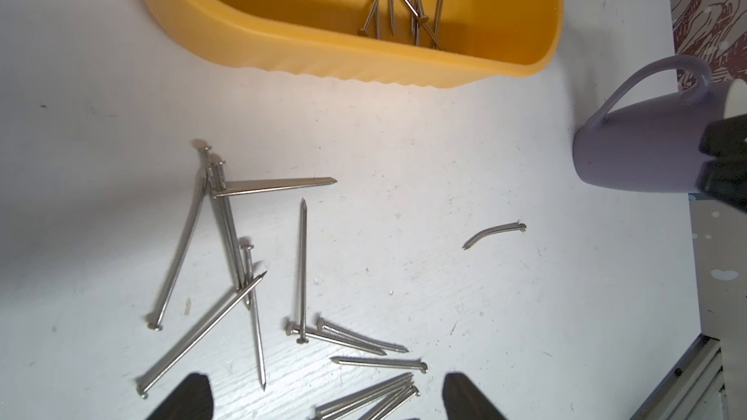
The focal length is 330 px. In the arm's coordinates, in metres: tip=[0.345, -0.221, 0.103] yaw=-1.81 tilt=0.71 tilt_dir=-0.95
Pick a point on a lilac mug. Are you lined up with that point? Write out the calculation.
Lilac mug: at (641, 149)
Spot straight below the gripper: (249, 313)
Offset right in the image ≈ 0.314 m
Offset up in the image ≈ 0.100 m
Image right, in the arm's axes = (cos(yaw), sin(yaw)) = (cos(-1.81), sin(-1.81)) = (-0.237, -0.972)
Image up, in the arm's axes = (-sin(yaw), cos(yaw)) = (0.972, -0.237)
Move = offset right × image right + offset up × image up = 0.314 × (-0.237, -0.972) + 0.100 × (0.972, -0.237) = (0.023, -0.329) m
Target = tip + move = (0.345, -0.221) + (0.023, -0.329) = (0.368, -0.550) m
Length of the move = √(0.023² + (-0.329)²) = 0.330 m
Lined up (within 0.02 m)? 0.330 ≥ 0.02, so no
